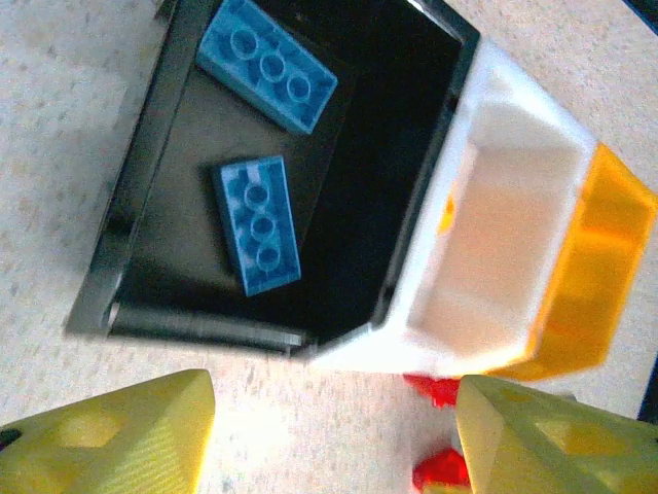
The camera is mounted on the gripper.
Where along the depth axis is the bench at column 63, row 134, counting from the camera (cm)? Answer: 17.2 cm.
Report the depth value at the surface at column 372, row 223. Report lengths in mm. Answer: 197 mm.
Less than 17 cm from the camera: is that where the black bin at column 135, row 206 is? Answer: Yes.
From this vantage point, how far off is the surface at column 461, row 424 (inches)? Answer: 3.5 in.
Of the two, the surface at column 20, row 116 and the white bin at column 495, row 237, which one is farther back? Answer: The white bin at column 495, row 237.
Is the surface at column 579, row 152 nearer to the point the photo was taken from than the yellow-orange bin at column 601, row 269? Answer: Yes.
